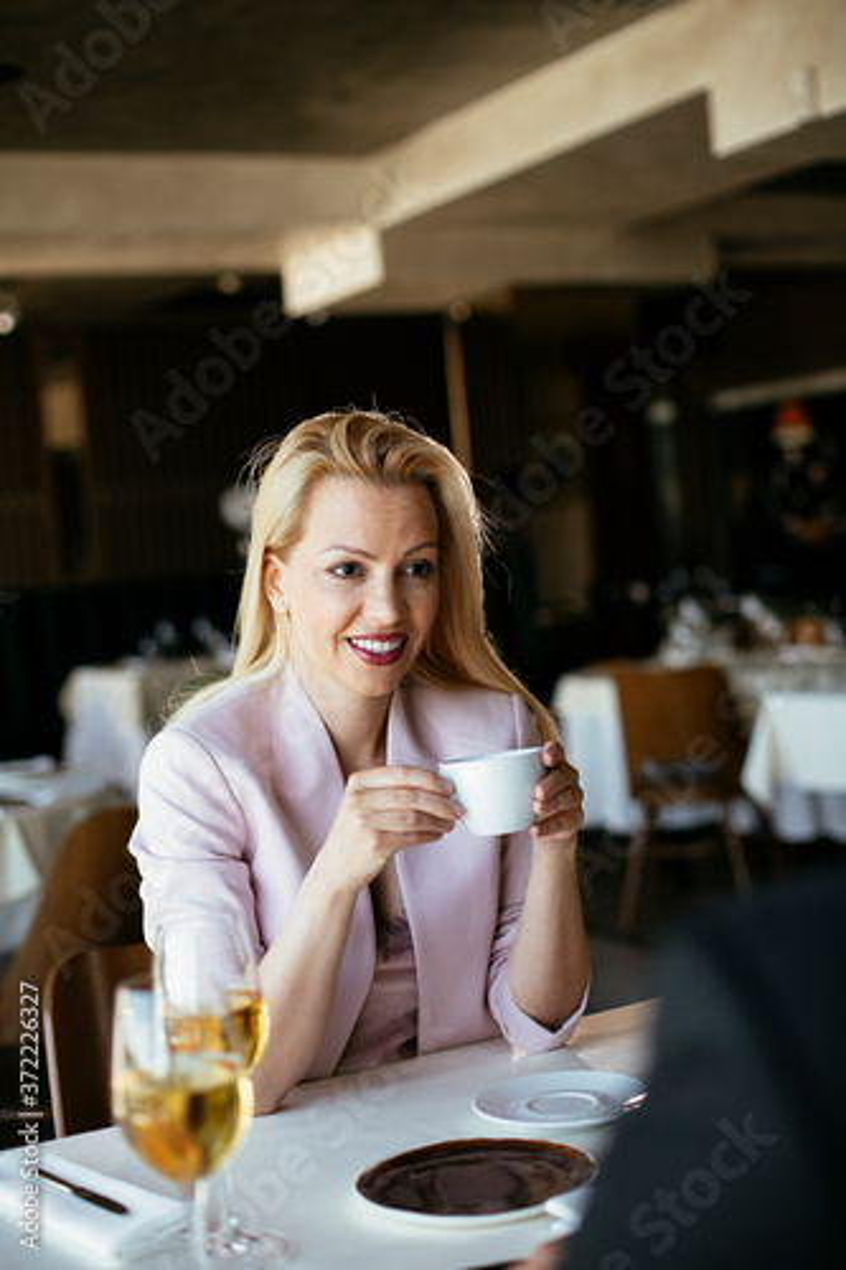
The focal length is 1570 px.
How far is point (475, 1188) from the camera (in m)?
1.188
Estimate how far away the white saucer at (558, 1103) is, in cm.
135.1
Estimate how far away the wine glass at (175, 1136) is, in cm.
98.0
